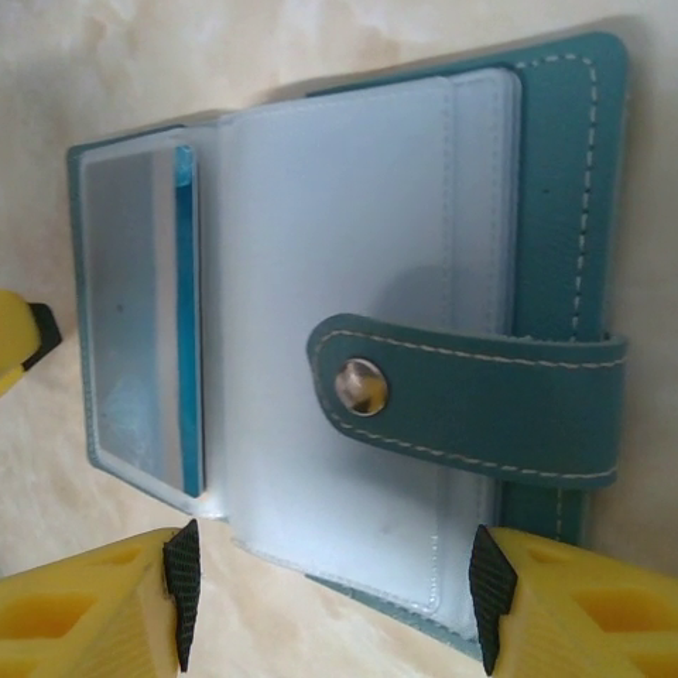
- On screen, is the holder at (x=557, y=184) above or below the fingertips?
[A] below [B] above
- B
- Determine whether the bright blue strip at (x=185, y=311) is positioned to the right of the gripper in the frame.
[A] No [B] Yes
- A
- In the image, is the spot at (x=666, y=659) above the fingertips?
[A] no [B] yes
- A
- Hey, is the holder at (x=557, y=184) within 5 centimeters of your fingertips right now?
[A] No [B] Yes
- A
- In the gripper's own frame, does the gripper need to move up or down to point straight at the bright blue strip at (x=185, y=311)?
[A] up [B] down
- A
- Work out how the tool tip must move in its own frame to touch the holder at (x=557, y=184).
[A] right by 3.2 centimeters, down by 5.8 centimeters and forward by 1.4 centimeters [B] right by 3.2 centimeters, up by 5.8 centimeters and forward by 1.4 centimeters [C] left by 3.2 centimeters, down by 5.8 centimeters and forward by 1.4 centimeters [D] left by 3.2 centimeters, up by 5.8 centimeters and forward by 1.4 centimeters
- B
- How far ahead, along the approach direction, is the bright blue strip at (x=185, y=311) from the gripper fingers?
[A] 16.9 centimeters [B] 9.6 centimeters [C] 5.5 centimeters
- C
